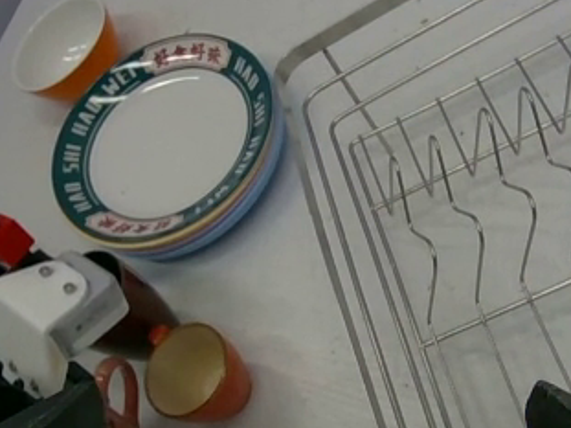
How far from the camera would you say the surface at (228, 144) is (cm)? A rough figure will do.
58 cm.
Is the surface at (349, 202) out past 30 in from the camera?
No.
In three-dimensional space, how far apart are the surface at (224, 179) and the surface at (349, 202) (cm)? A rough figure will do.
10 cm.
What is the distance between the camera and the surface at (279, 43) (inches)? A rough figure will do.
26 in.
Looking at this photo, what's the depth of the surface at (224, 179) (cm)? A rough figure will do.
56 cm.
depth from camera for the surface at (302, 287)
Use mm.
514 mm.
